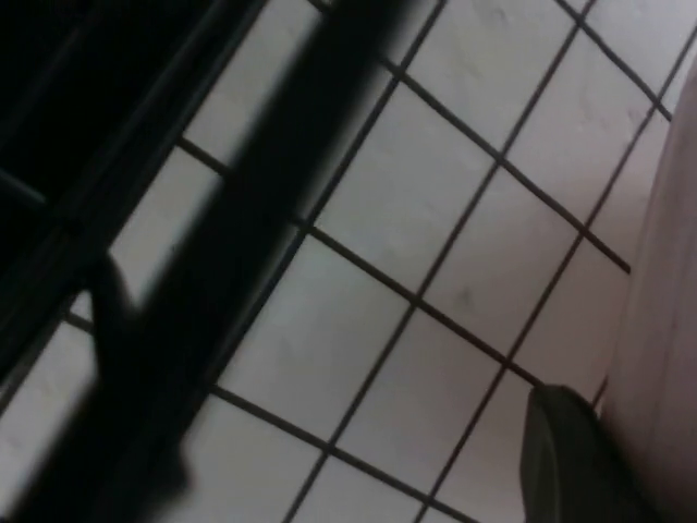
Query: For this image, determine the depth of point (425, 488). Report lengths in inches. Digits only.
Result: 9.8
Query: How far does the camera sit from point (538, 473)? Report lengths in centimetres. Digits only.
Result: 8.8
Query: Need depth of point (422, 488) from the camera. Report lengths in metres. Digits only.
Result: 0.249
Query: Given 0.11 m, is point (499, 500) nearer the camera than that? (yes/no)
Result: No
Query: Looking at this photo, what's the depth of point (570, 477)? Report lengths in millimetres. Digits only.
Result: 83
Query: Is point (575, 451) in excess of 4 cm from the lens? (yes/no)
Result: Yes
